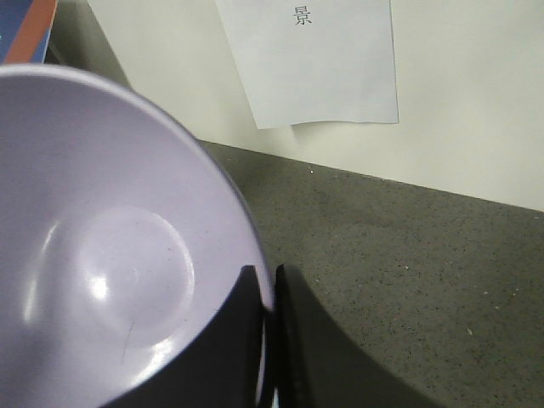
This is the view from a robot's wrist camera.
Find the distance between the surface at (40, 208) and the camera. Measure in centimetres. About 15.8cm
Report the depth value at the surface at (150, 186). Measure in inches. About 6.0in
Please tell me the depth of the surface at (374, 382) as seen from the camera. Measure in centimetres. About 6.5cm
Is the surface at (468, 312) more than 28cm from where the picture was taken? Yes
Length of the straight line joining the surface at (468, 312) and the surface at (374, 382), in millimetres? About 453mm
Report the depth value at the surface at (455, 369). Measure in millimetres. About 424mm
